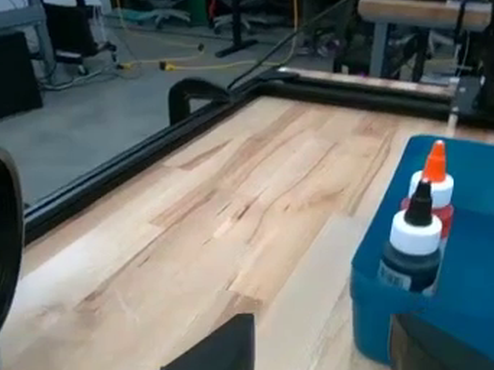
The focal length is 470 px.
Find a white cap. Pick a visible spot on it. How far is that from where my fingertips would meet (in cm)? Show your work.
Where the fingertips would meet: pixel (326, 336), depth ≈ 11.0 cm
White cap: pixel (413, 240), depth ≈ 25.7 cm
Ahead = object depth - fingertip depth = 25.7 - 11.0 = 14.7 cm
Right of the fingertips ≈ 6.1 cm
Down from the fingertips ≈ -2.7 cm
Total distance = sqrt(ahead^2 + right^2 + down^2) = sqrt(14.7^2 + 6.1^2 + (-2.7)^2) = 16.1 cm
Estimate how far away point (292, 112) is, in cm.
72.0
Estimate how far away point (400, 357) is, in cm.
9.6
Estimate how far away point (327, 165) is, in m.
0.563
